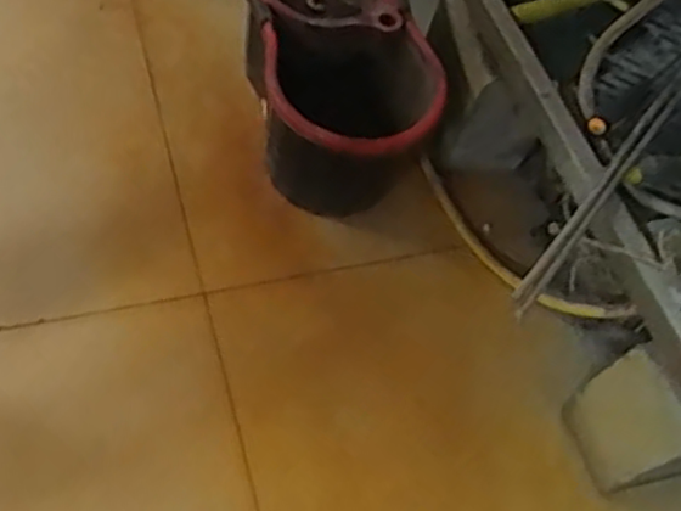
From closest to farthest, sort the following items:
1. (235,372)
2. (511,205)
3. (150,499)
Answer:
(150,499) < (235,372) < (511,205)

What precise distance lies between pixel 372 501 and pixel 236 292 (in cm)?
32.6

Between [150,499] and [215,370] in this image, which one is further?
[215,370]

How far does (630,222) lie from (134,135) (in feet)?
2.393

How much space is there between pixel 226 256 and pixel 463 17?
48.8 centimetres

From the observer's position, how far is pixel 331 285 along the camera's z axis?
113.8 centimetres

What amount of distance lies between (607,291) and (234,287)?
49.6 centimetres

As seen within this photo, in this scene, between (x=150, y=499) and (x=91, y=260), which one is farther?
(x=91, y=260)

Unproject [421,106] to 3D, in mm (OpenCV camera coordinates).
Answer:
(112, -215, 1159)

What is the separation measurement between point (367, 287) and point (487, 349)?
0.177m

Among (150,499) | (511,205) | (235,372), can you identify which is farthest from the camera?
(511,205)

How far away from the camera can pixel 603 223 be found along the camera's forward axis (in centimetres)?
98.8

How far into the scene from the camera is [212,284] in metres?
1.115

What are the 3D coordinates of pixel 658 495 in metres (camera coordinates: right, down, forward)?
(0.385, 0.296, 1.083)

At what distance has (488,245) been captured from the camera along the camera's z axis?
1.268 m

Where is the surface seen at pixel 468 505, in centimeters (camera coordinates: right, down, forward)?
(15.1, 30.5, 102.9)

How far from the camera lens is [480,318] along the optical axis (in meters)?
1.137

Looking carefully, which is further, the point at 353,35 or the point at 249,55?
the point at 249,55

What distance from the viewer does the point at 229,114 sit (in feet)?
4.057

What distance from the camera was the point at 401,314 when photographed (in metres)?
1.125

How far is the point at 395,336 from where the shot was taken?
110.8cm

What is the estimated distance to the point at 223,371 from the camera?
1061mm

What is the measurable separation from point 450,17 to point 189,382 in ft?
2.229
